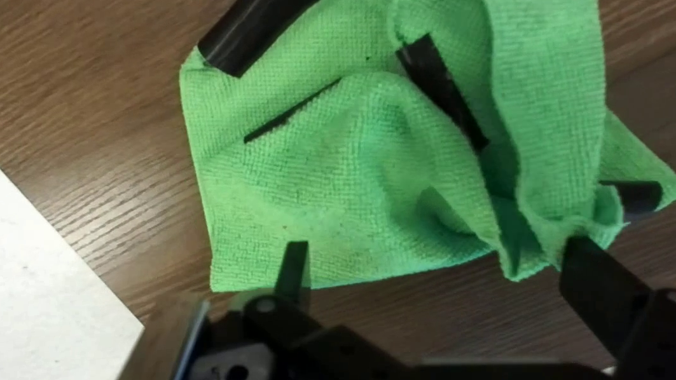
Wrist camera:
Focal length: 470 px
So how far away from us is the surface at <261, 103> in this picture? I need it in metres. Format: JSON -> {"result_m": 0.194}
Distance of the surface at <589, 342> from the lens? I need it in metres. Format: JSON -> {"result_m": 0.244}
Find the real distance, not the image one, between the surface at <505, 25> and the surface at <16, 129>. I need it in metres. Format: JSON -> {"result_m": 0.217}
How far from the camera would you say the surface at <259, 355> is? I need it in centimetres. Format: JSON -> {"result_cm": 11.1}
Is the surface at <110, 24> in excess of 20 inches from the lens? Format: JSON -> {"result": false}
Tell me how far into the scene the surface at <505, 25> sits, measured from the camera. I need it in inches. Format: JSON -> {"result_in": 5.5}
